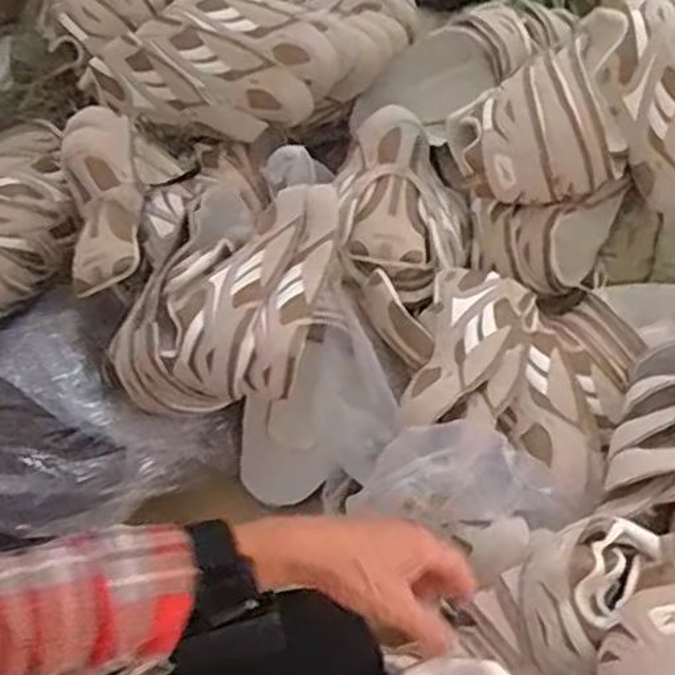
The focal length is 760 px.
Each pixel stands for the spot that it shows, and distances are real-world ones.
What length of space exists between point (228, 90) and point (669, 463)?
27.58 inches

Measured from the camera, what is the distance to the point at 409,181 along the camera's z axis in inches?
38.68

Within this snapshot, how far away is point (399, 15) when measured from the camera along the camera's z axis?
122.7cm

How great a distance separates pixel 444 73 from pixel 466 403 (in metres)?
0.588

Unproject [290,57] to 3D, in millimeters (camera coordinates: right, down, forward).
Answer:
(-63, -379, 1035)

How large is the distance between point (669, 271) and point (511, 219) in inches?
9.93

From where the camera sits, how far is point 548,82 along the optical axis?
886 millimetres

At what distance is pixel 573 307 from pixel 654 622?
0.575 meters

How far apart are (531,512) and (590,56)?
578mm

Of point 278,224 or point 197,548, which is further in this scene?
point 278,224

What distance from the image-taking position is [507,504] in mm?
790

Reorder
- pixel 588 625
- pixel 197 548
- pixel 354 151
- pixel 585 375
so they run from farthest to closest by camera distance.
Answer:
1. pixel 354 151
2. pixel 585 375
3. pixel 588 625
4. pixel 197 548

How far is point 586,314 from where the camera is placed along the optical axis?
0.981 metres

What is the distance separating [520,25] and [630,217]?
0.308 metres

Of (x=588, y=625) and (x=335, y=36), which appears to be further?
(x=335, y=36)

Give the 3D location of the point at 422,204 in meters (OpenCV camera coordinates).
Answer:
(0.107, -0.166, 0.953)

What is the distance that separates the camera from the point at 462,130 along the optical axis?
0.972 metres

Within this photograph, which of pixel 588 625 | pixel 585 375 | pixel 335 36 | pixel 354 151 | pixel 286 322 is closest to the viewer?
pixel 588 625

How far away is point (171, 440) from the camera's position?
901 mm

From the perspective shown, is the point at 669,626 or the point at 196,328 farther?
the point at 196,328

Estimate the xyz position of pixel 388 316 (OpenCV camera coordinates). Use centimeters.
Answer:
(6.1, -2.4, 91.1)

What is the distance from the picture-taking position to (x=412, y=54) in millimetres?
1133

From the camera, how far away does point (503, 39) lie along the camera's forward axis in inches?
41.99
